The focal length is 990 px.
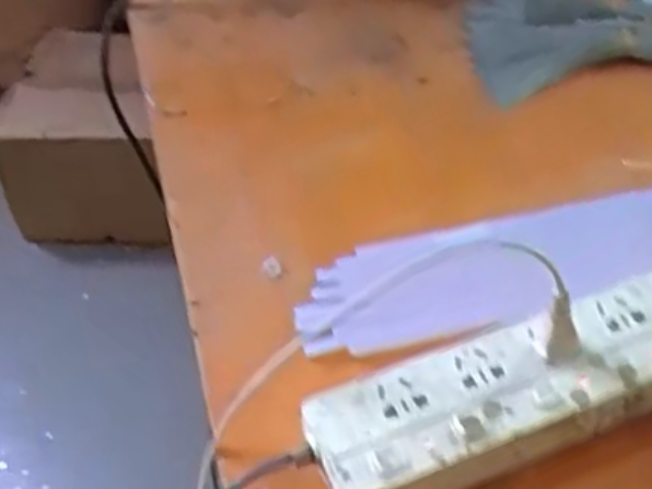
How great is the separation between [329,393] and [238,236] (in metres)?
0.287

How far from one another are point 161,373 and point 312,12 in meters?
0.603

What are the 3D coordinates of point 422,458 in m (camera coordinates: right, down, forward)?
(0.046, 0.102, 0.469)

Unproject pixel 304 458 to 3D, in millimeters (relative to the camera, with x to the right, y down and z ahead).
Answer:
(-10, 107, 494)

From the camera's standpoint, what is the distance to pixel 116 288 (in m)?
1.524

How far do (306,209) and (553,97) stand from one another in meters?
0.214

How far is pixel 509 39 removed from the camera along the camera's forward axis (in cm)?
81.6

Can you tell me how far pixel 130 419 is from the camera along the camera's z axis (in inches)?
51.93

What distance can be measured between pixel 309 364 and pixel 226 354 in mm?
104

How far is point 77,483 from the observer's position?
1271mm

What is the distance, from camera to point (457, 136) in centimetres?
74.1

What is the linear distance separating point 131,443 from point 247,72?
2.075ft

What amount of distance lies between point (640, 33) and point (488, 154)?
0.652 feet

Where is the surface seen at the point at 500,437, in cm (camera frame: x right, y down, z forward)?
(8.6, 9.5, 48.1)

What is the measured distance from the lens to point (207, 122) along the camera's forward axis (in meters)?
0.804

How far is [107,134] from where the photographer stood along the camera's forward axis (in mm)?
1498

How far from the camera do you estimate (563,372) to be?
50.7 cm

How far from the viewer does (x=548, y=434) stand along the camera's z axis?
49.0cm
